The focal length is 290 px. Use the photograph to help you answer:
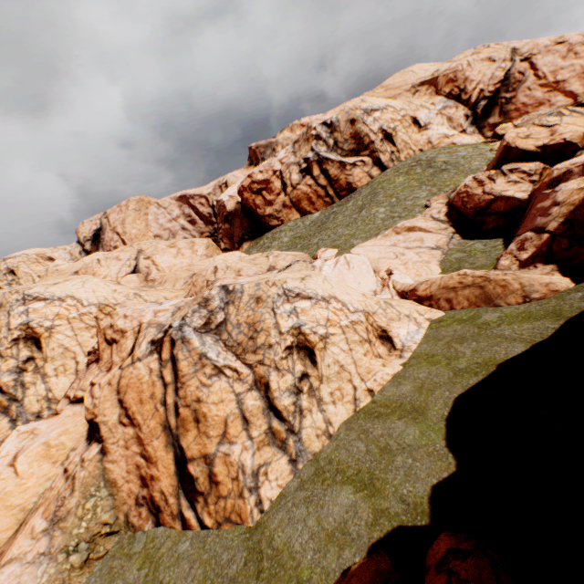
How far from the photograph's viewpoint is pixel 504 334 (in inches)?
470

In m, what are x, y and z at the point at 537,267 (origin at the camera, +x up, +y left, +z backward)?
(1.22, -12.40, -14.72)

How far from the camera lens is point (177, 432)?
11906mm

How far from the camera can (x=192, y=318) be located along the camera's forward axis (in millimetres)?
13703

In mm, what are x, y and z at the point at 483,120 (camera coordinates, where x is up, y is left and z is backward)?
(32867, -36724, -56094)

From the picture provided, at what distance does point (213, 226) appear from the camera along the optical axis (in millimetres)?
73812

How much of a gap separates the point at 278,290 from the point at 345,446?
22.6ft

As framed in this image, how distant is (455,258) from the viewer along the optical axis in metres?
21.0

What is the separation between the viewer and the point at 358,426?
37.7 ft

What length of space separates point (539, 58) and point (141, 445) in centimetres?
7988

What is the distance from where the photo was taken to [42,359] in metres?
24.9

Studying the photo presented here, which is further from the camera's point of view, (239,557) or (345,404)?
(345,404)

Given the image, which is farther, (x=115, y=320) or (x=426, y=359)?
(x=115, y=320)

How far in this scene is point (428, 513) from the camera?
7.51 meters

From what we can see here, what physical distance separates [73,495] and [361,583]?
12.2 metres

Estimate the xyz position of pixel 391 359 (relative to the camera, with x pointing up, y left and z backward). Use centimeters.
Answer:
(-327, -476, -1404)

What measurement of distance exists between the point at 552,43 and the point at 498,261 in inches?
2516

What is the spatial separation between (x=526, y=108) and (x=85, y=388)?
7681 cm

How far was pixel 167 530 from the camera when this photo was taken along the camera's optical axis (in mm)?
11609

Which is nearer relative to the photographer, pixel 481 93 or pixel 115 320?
pixel 115 320

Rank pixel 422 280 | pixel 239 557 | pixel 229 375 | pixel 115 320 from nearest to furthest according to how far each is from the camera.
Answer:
pixel 239 557, pixel 229 375, pixel 115 320, pixel 422 280

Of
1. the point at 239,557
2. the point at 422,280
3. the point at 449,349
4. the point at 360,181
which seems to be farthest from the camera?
the point at 360,181

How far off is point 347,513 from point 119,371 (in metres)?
11.6
